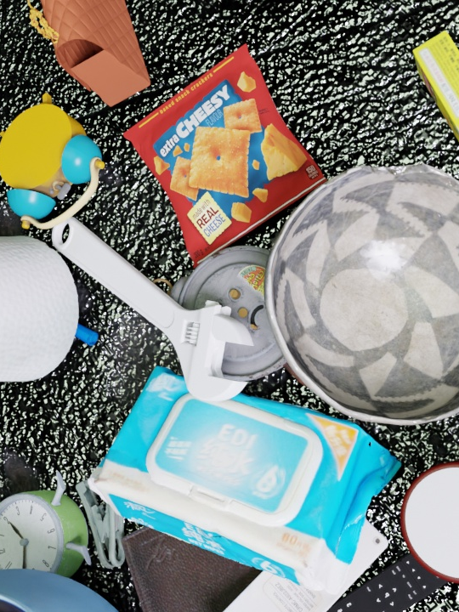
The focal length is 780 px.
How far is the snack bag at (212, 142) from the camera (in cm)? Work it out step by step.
Endpoints: (180, 91), (261, 224)
Real size ≈ 13.0 cm
Apparent size = √((261 - 180)² + (224 - 91)²) = 156 px
Distance from the camera = focal length × real size / apparent size = 780 × 13.0 / 156 = 65.0 cm
